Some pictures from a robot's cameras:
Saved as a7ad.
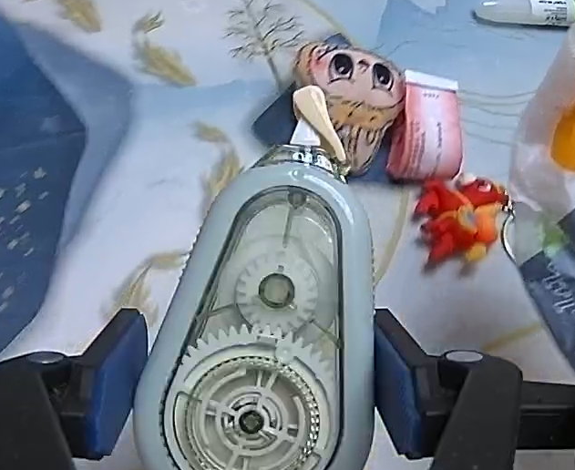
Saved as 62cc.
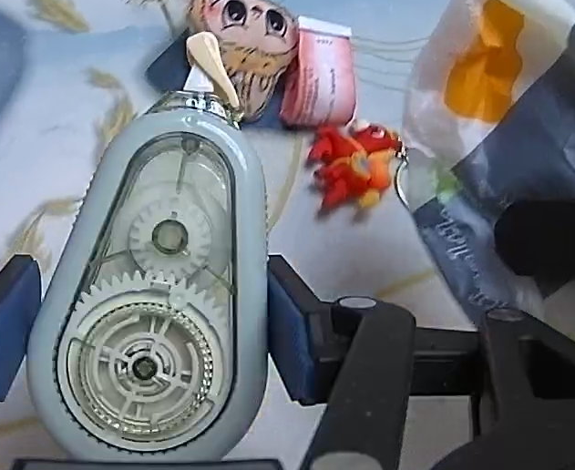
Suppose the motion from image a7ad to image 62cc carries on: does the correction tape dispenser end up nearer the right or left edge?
left
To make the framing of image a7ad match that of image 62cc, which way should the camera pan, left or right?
right
